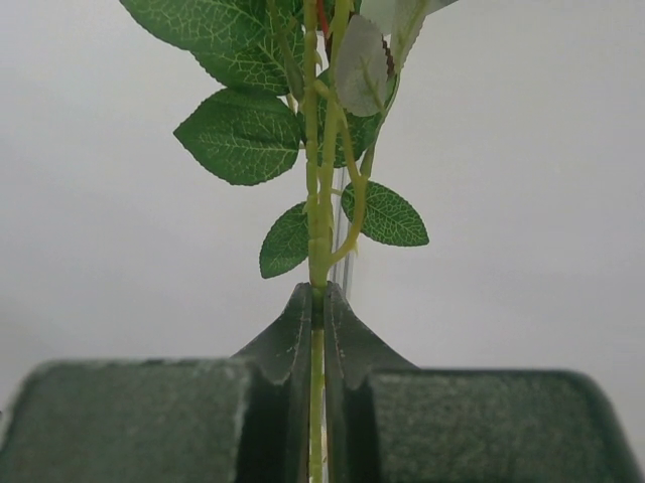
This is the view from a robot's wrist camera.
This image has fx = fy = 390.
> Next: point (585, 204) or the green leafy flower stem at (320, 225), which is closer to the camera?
Looks like the green leafy flower stem at (320, 225).
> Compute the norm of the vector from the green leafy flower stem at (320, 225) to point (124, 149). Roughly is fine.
About 47 centimeters, straight-line.
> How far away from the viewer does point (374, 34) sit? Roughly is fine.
Maybe 9 centimeters.
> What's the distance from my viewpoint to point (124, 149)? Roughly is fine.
That's 50 centimeters.
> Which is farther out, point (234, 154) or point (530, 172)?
I'd go with point (530, 172).
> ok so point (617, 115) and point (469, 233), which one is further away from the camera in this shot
Point (469, 233) is the farther one.
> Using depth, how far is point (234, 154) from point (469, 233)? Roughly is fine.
I get 45 centimeters.
